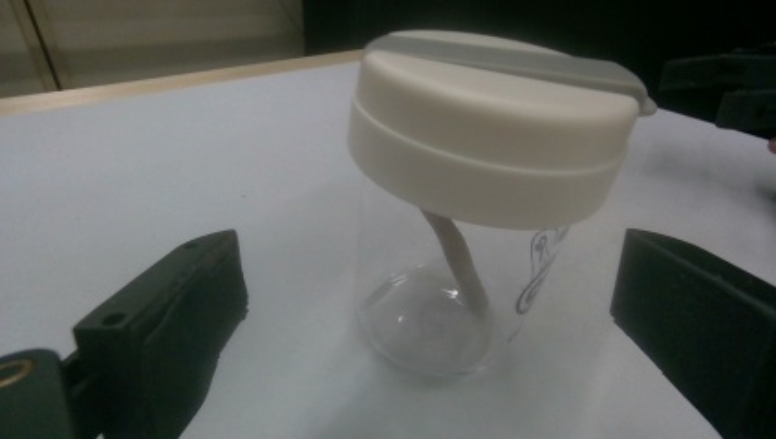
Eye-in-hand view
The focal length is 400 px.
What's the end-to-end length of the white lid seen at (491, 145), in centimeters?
7.2cm

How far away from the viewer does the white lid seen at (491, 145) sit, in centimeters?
9.0cm

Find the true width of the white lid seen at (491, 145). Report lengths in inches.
1.5in

